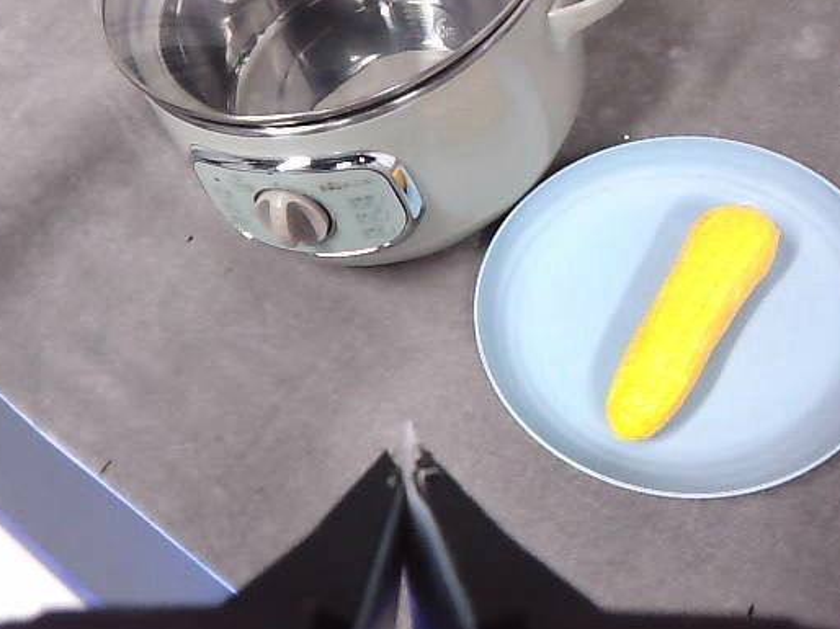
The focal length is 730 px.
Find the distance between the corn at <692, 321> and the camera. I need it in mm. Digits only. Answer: 345
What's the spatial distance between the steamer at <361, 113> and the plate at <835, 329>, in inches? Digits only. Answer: 10
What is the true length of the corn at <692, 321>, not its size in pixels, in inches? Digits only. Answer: 5
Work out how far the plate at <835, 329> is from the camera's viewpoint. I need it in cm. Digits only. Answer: 36
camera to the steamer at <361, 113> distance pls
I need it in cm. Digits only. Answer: 33
